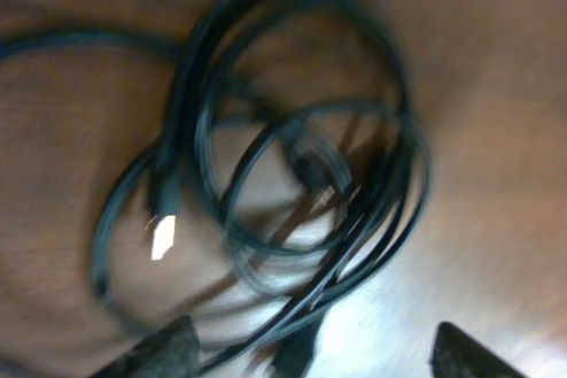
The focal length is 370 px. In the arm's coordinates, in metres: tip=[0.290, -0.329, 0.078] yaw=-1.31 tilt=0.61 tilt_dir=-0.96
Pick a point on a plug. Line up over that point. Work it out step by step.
Plug: at (294, 354)
Where the gripper would land: (210, 237)
Gap right in the image ≈ 0.039 m
Gap up in the image ≈ -0.074 m
Image right, in the arm's axes = (cos(yaw), sin(yaw)) = (cos(-1.31), sin(-1.31)) = (0.258, -0.966)
Image up, in the arm's axes = (-sin(yaw), cos(yaw)) = (0.966, 0.258)
Move = gap right * image right + gap up * image up = 0.039 * (0.258, -0.966) + (-0.074) * (0.966, 0.258) = (-0.061, -0.057) m
Target = tip + move = (0.290, -0.329) + (-0.061, -0.057) = (0.229, -0.386) m
Distance to move = sqrt((-0.061)^2 + (-0.057)^2) = 0.083 m
Already lined up (within 0.02 m)? 0.083 >= 0.02, so no
